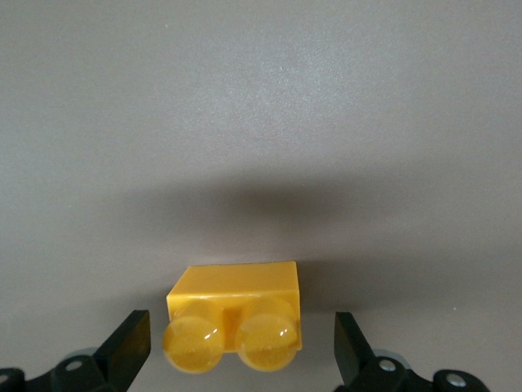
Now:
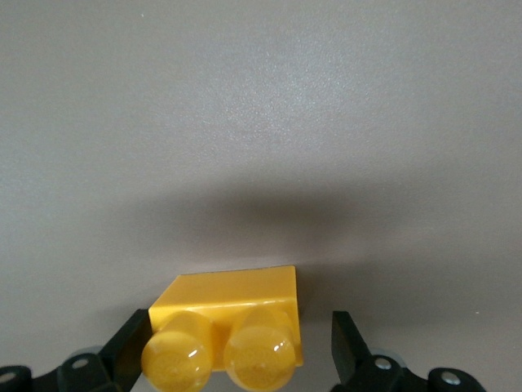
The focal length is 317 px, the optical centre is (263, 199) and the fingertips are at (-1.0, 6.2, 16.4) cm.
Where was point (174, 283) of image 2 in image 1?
[186, 274]
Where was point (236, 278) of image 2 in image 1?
[243, 271]
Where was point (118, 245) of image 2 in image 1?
[132, 236]
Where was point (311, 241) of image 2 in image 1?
[311, 236]
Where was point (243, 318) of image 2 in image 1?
[252, 306]
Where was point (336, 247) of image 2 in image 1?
[334, 243]
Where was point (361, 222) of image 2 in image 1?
[358, 219]
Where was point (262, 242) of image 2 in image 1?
[267, 238]
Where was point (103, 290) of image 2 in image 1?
[117, 278]
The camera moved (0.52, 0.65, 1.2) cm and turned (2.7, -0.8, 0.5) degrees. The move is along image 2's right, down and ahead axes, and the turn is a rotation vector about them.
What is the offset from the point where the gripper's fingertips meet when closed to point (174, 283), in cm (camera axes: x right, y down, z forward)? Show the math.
Same point in image 1: (186, 274)
Lens distortion: small, but the point shifts too little to triangulate reliably
Depth ≈ 15.6 cm
Right of the camera = (x − centre x) × depth / focal length = (174 − 263) × 15.6 / 317 = -4.4 cm
Down from the camera = (y − centre y) × depth / focal length = (283 − 199) × 15.6 / 317 = 4.1 cm
From the fingertips = (right, down, depth) − fingertips = (-4.4, 4.1, 15.6) − (-1.0, 6.2, 16.4) = (-3.4, -2.1, -0.8) cm
Between the fingers? no
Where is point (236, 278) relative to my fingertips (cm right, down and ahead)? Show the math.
Same point in image 1: (243, 271)
Lens distortion: small
With the camera's turn undone = (243, 271) rotated by (-2.7, 0.8, -0.5) degrees = (248, 287)
Shift in x = 248 − 236 = 12 px
Pixels from centre = 248 − 263 = -15 px
Depth = (focal length × move right − pixels from centre × move ahead) / shift = (317 × 0.52 − (-15) × 1.2) / 12 = (164.84 − (-18)) / 12 = 182.84 / 12 = 15.2 cm
Right of the camera = (x − centre x) × depth / focal length = (236 − 263) × 15.2 / 317 = -1.3 cm
Down from the camera = (y − centre y) × depth / focal length = (278 − 199) × 15.2 / 317 = 3.8 cm
From the fingertips = (right, down, depth) − fingertips = (-1.3, 3.8, 15.2) − (-1.0, 6.2, 16.4) = (-0.3, -2.4, -1.2) cm
Between the fingers? no
